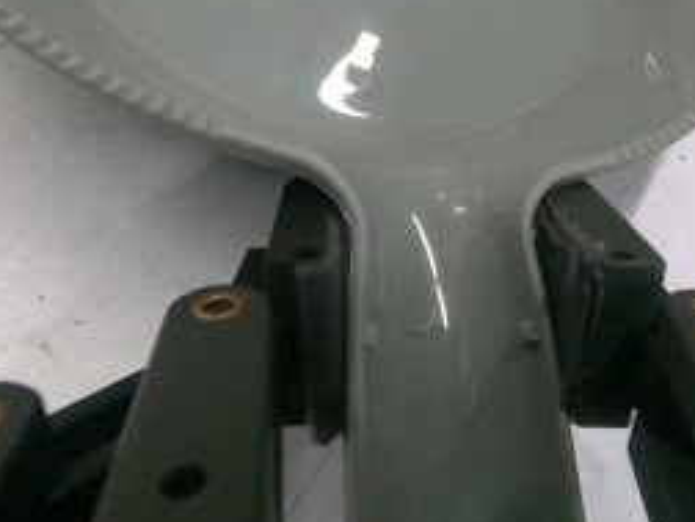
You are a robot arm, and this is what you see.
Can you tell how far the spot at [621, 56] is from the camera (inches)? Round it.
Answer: Around 5 in.
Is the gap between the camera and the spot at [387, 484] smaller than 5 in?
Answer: Yes.
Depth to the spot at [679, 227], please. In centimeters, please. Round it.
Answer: Around 13 cm.
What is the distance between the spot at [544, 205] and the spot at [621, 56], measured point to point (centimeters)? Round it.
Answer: Around 6 cm.
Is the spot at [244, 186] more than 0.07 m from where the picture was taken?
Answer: Yes.
